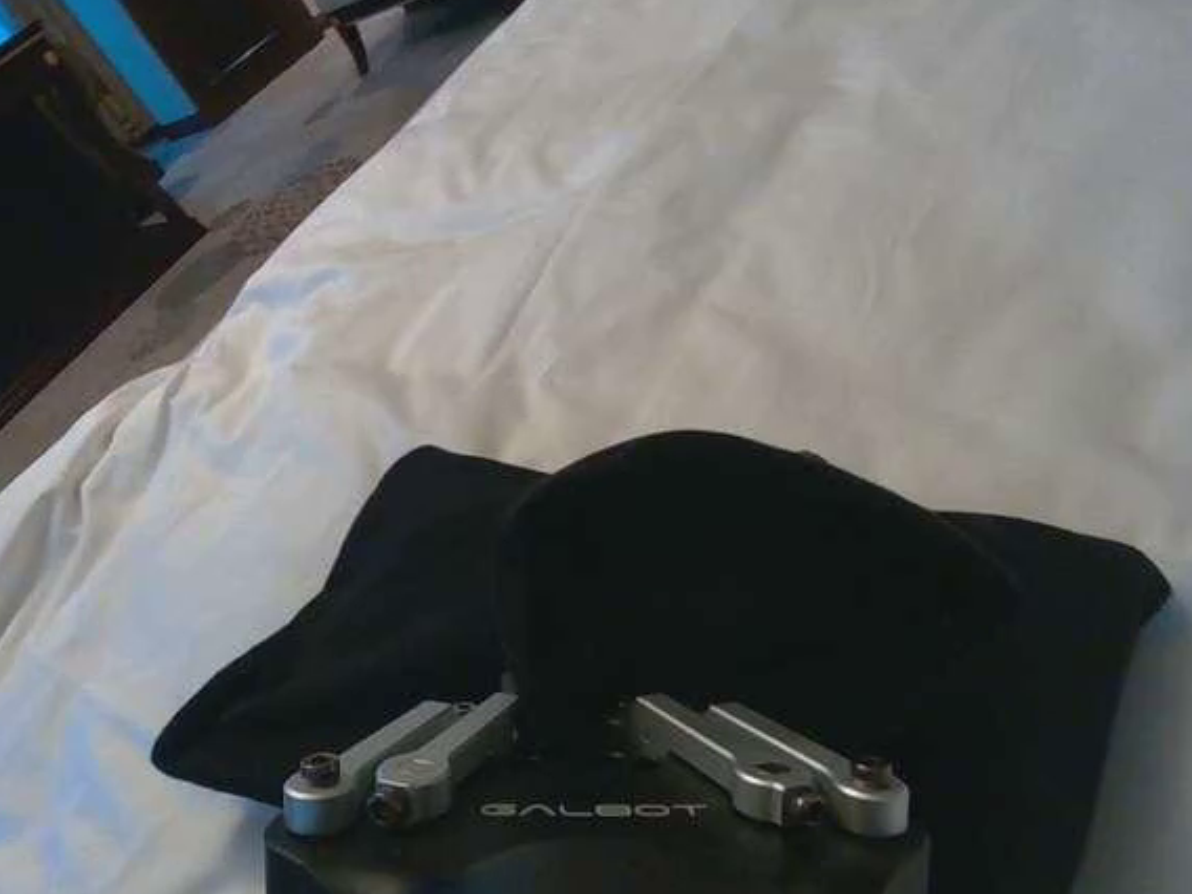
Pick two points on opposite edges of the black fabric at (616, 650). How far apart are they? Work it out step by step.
Physical span ≈ 26.8 cm
Endpoints: (333, 571), (1096, 786)
Apparent span = √((1096 - 333)² + (786 - 571)²) = 793 px
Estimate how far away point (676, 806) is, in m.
0.12
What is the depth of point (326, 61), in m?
4.13
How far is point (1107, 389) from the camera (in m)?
0.27
